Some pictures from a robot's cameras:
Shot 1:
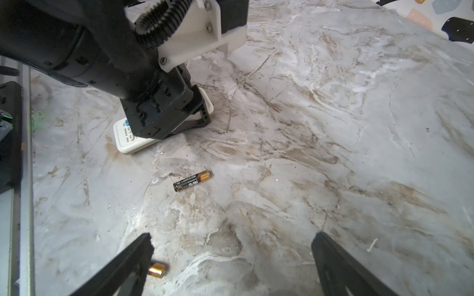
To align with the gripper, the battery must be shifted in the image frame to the right.
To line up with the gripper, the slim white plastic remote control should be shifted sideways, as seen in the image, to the right.
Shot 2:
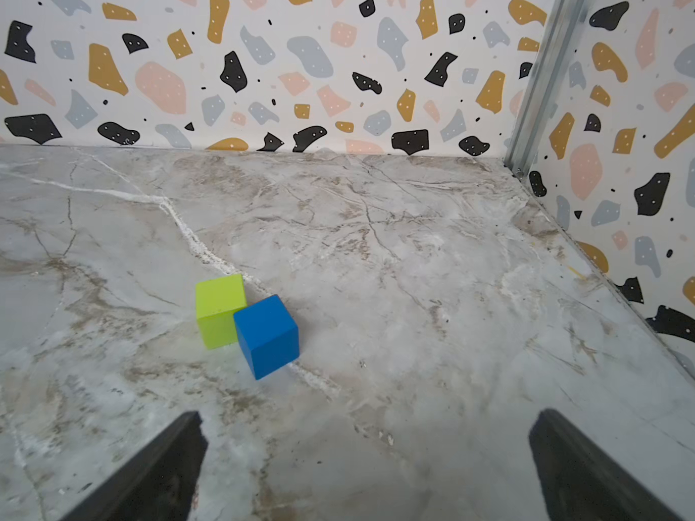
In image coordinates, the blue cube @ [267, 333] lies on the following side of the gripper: left.
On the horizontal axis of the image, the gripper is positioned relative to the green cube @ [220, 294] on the right.
